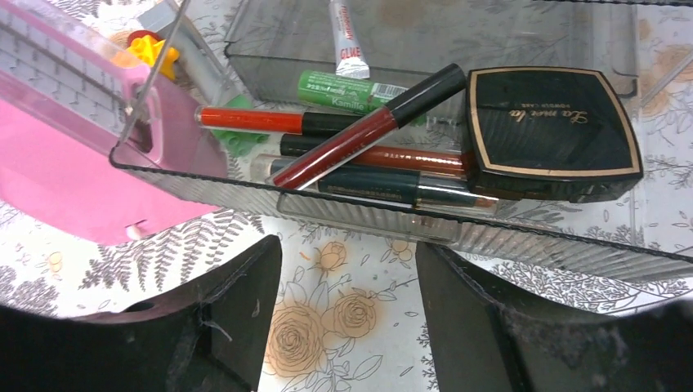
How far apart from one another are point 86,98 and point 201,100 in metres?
0.095

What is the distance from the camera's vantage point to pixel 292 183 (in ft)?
0.575

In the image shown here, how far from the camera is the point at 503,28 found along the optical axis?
0.273 metres

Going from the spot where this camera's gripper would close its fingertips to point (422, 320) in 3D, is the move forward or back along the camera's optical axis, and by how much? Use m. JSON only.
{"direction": "forward", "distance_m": 0.061}

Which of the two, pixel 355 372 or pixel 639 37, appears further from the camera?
pixel 639 37

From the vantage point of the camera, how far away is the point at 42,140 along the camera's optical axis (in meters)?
0.164

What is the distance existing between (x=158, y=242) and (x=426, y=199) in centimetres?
19.8

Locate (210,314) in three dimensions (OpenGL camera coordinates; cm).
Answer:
(-3.0, -2.4, -7.5)

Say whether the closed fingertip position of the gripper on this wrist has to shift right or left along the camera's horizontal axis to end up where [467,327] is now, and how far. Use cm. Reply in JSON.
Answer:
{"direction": "right", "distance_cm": 2.9}

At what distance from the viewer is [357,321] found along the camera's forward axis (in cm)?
21.5

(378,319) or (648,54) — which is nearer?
(378,319)

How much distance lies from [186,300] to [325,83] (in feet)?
0.493

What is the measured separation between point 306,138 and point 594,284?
7.29 inches

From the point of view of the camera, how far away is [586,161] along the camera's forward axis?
147mm

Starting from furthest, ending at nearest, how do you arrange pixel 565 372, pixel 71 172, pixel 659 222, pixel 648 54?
pixel 648 54 → pixel 659 222 → pixel 71 172 → pixel 565 372

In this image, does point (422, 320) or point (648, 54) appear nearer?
point (422, 320)

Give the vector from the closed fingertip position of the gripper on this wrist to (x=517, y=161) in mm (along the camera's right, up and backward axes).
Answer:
(73, 35, -1)

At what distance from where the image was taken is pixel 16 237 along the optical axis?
0.275 m

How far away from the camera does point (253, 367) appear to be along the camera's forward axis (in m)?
0.107

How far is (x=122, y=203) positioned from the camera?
0.216 metres

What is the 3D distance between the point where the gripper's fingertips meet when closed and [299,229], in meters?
0.097

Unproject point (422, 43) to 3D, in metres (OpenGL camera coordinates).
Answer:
(0.058, 0.124, -0.279)

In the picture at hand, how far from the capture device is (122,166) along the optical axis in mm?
183

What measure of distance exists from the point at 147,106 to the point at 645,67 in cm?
33.3

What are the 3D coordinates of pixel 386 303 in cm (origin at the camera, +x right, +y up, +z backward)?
(2.2, -6.3, -21.6)

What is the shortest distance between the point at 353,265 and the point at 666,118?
0.744 feet

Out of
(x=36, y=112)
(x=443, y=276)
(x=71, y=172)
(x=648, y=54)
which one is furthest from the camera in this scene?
(x=648, y=54)
